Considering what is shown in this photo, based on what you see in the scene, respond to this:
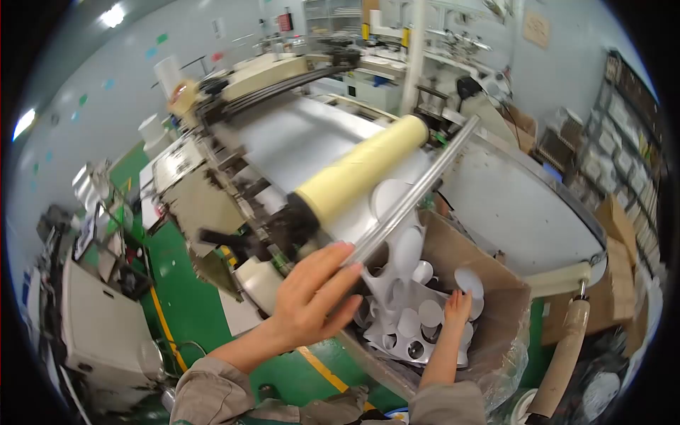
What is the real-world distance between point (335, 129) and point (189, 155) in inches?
16.43

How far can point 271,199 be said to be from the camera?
0.459 metres

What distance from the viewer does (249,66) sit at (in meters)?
0.674

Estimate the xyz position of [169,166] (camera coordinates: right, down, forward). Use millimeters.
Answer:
(-415, -116, 397)

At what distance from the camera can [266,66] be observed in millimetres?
655

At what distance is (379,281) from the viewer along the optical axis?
45.6 centimetres

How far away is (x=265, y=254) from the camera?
0.336m

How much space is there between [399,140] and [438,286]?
2.430 feet

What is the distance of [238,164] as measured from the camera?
61.8 centimetres

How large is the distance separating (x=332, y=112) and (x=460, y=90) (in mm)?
789

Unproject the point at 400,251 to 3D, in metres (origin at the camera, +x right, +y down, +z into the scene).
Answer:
(0.140, 0.088, 0.503)

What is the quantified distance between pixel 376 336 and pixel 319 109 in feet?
2.630

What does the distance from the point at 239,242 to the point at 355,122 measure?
0.503 m

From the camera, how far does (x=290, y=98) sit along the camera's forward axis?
78.8cm

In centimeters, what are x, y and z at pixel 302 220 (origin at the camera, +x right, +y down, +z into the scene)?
(-6.4, 1.0, 35.7)

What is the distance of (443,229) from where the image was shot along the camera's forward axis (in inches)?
29.36

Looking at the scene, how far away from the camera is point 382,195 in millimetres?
451
